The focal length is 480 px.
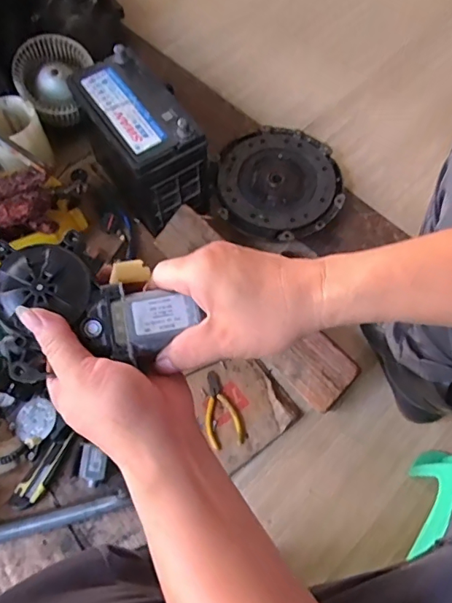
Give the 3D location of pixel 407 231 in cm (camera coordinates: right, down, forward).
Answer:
(33.9, -13.2, 90.7)

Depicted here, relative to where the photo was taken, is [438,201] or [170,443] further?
[438,201]

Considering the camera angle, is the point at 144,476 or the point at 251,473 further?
the point at 251,473

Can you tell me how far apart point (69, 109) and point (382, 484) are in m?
0.85

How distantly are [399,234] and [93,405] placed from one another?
2.489 feet

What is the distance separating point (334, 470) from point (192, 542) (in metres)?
0.50

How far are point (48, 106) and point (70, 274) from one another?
0.69 meters

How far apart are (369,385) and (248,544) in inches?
21.11

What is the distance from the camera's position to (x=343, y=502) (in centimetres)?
70.9

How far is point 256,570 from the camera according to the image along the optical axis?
0.28 m

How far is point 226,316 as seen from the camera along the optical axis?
30.6cm

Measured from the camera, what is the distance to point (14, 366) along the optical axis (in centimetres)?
31.8

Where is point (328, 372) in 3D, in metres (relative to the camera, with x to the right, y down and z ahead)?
(0.152, 0.105, 0.718)

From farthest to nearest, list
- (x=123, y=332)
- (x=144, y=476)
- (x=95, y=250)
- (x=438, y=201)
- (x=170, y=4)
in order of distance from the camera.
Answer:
(x=170, y=4) → (x=95, y=250) → (x=438, y=201) → (x=123, y=332) → (x=144, y=476)

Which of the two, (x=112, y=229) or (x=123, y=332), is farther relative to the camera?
(x=112, y=229)

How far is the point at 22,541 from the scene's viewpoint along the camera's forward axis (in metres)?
0.68

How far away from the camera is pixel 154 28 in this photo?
4.256 feet

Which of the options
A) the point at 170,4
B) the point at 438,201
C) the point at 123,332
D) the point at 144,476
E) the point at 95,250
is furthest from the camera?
the point at 170,4

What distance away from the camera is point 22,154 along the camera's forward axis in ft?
2.39

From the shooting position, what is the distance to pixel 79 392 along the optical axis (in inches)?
11.47

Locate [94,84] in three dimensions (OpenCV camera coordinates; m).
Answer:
(-0.209, -0.345, 0.771)

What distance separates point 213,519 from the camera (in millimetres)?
287

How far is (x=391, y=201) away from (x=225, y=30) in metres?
0.69
